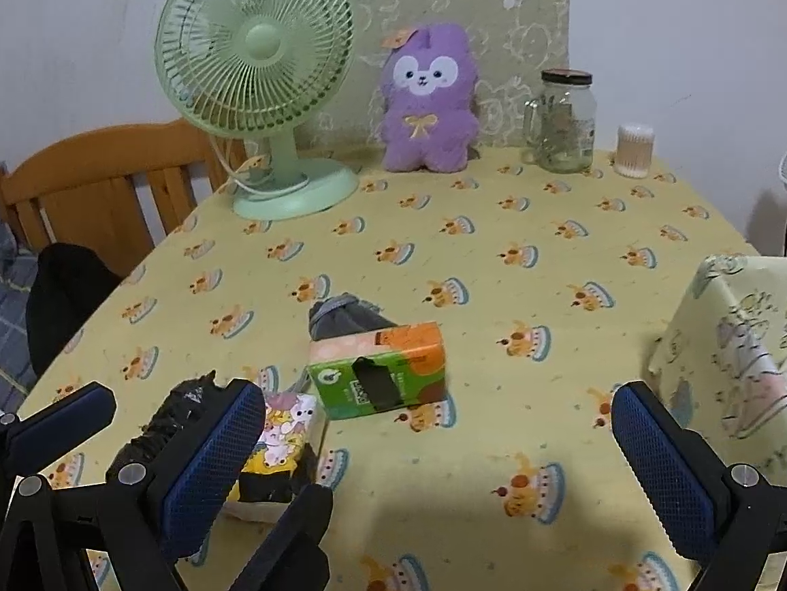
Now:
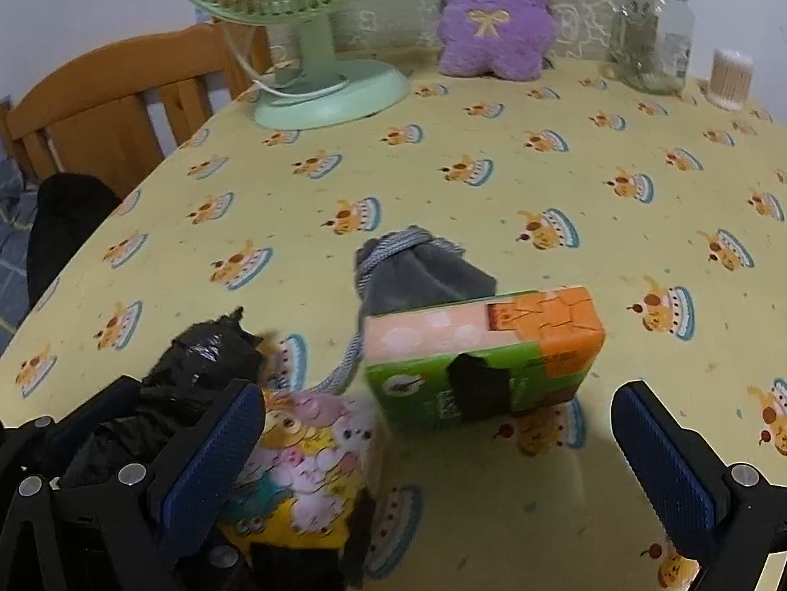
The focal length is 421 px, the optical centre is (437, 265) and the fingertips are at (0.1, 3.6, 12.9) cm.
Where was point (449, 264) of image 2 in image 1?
[365, 315]
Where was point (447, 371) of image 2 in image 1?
[352, 367]
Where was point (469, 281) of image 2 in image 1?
[374, 324]
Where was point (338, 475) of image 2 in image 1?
[292, 434]
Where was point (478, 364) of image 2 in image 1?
[369, 363]
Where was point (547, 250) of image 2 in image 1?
[443, 307]
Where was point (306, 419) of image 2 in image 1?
[275, 406]
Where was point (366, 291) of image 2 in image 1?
[315, 334]
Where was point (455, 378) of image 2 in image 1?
[358, 372]
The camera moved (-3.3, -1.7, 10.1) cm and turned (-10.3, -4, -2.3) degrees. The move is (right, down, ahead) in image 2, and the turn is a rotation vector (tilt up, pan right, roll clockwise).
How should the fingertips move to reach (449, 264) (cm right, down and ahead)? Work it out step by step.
Same point in image 1: (365, 315)
Lens distortion: small
Corrected for the turn = (365, 315) rotated by (10.3, 4, 2.3) degrees = (395, 237)
Disparity in x = 395 - 449 = -54 px
Pixels from centre = 395 - 437 = -42 px
Depth = (focal length * move right - pixels from centre * move ahead) / disparity = (421 * (-3.3) - (-42) * 10.1) / (-54) = (-1389.3 - (-424.2)) / (-54) = -965.1 / (-54) = 17.9 cm
Right of the camera = (x - centre x) * depth / focal length = (449 - 437) * 17.9 / 421 = 0.5 cm
Down from the camera = (y - centre y) * depth / focal length = (264 - 265) * 17.9 / 421 = 0.0 cm
From the fingertips = (right, down, depth) - fingertips = (0.5, 0.0, 17.9) - (0.1, 3.6, 12.9) = (0.4, -3.6, 5.0) cm
If I closed now, would that point be between the fingertips? no
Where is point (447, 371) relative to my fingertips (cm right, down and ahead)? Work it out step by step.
Same point in image 1: (352, 367)
Lens distortion: small
Corrected for the turn = (352, 367) rotated by (10.3, 4, 2.3) degrees = (382, 286)
Disparity in y = 286 - 371 = -85 px
Pixels from centre = 286 - 265 = 21 px
Depth = (focal length * move down - pixels from centre * move ahead) / disparity = (421 * (-1.7) - 21 * 10.1) / (-85) = (-715.7 - 212.1) / (-85) = -927.8 / (-85) = 10.9 cm
Right of the camera = (x - centre x) * depth / focal length = (447 - 437) * 10.9 / 421 = 0.3 cm
Down from the camera = (y - centre y) * depth / focal length = (371 - 265) * 10.9 / 421 = 2.7 cm
From the fingertips = (right, down, depth) - fingertips = (0.3, 2.7, 10.9) - (0.1, 3.6, 12.9) = (0.2, -0.9, -2.0) cm
If I closed now, would that point be between the fingertips? maybe
